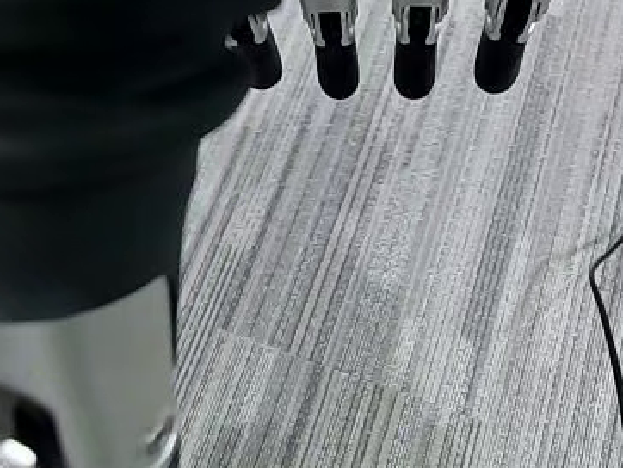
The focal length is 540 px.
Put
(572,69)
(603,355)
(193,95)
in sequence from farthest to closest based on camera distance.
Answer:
(572,69)
(603,355)
(193,95)

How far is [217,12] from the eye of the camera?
2.52 inches

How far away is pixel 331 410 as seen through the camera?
601mm

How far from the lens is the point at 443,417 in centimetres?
58.7

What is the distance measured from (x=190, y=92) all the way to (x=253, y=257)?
0.590 m

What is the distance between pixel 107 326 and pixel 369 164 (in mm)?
607

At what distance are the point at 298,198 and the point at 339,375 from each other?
21.1 centimetres

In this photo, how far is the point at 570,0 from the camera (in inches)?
27.03

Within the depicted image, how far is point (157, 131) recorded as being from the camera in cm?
6.1

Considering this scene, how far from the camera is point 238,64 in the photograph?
7.3 cm

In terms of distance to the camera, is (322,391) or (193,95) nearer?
(193,95)

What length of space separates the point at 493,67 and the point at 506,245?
0.477 metres

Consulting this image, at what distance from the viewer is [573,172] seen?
63.0 centimetres

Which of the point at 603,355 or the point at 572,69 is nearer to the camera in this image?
the point at 603,355

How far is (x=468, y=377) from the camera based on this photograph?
593 millimetres

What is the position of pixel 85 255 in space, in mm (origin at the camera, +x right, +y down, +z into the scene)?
(-24, 2, 62)

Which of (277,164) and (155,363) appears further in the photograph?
(277,164)

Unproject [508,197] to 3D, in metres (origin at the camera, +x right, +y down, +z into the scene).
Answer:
(0.237, -0.044, 0.632)

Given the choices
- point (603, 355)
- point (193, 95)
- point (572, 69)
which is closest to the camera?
point (193, 95)

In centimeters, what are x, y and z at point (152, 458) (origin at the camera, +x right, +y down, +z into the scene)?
(-2.4, 3.4, 8.8)

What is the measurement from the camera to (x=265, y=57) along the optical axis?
0.554 ft

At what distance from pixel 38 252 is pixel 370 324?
573 mm

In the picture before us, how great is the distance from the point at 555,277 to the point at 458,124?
0.720ft
